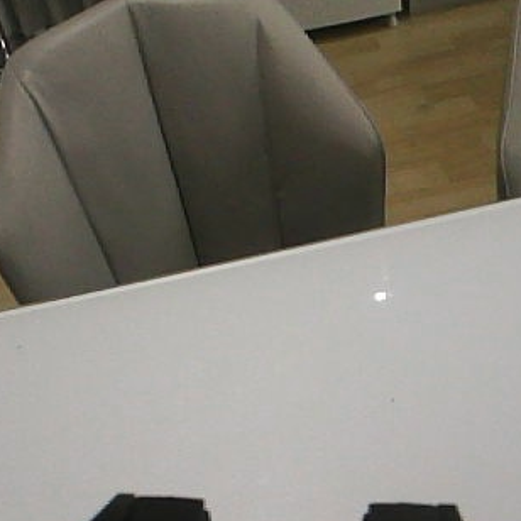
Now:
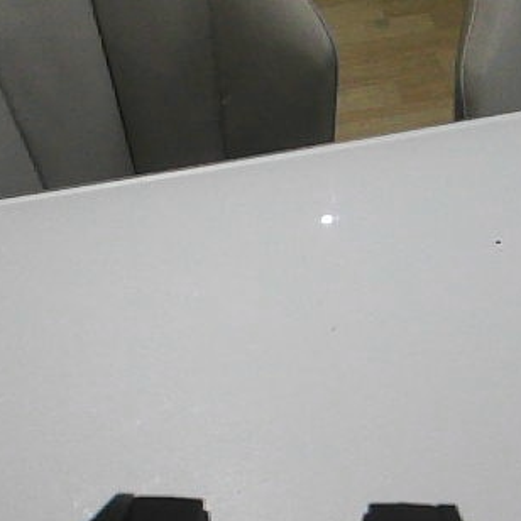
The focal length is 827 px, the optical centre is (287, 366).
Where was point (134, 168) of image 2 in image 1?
[198, 261]
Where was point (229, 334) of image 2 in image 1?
[293, 409]
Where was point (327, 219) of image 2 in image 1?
[380, 295]
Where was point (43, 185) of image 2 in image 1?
[115, 280]
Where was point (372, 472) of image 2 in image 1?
out of view
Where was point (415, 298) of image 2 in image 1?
[468, 368]
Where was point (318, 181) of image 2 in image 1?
[371, 263]
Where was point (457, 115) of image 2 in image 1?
[500, 195]
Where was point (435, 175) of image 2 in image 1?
[482, 252]
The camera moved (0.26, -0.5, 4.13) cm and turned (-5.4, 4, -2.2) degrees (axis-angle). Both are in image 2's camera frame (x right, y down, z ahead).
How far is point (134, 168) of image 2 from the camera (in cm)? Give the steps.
Same point in image 1: (198, 261)
Lens distortion: small
With the camera's turn undone = (198, 261) rotated by (5.4, -4, 2.2) degrees = (143, 175)
Shift in x = 143 - 134 = 9 px, too small to triangulate
Estimated depth ≈ 108.1 cm
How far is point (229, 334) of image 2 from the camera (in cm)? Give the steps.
Same point in image 1: (293, 409)
Lens distortion: small
With the camera's turn undone = (293, 409) rotated by (5.4, -4, 2.2) degrees = (235, 330)
Shift in x = 235 - 229 = 6 px, too small to triangulate
Estimated depth ≈ 64.8 cm
